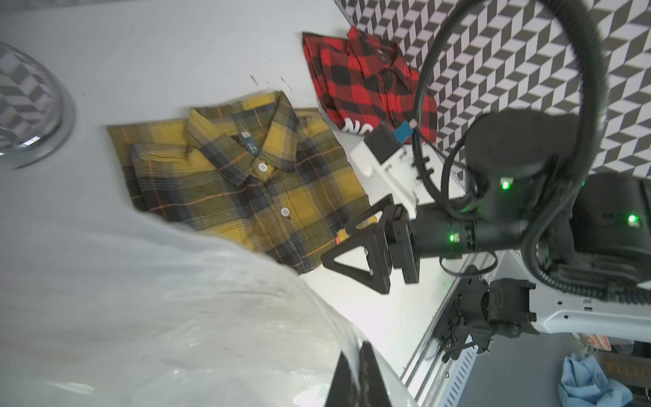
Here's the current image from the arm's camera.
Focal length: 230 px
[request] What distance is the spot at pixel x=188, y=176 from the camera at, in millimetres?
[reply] ~308 millimetres.
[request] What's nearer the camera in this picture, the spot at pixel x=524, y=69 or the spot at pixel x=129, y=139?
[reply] The spot at pixel x=129, y=139.
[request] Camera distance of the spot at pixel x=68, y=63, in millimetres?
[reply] ~295 millimetres.
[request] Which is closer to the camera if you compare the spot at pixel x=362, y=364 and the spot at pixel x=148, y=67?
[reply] The spot at pixel x=362, y=364.
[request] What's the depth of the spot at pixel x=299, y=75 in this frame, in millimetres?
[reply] ~456 millimetres.
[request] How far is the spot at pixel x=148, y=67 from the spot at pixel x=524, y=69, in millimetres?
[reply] ~665 millimetres.
